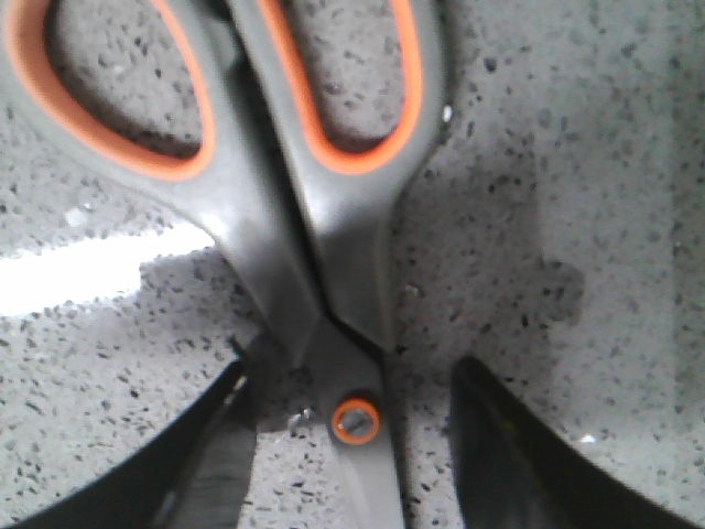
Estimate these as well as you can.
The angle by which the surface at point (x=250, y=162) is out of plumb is 74 degrees.
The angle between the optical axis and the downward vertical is 17 degrees.
